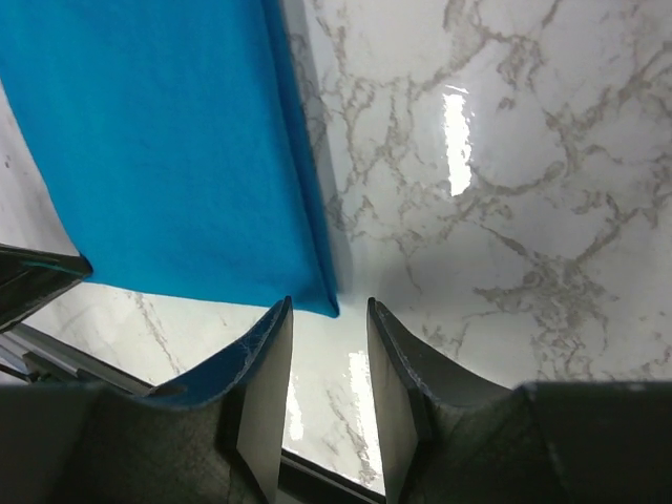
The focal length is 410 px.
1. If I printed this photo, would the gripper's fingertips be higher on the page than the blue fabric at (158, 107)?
Nope.
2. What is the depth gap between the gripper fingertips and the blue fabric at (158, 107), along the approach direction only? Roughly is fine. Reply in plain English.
Counting only the direction the gripper points, the blue fabric is ahead of the jaw tips by 9 cm.
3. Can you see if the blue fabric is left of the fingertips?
Yep
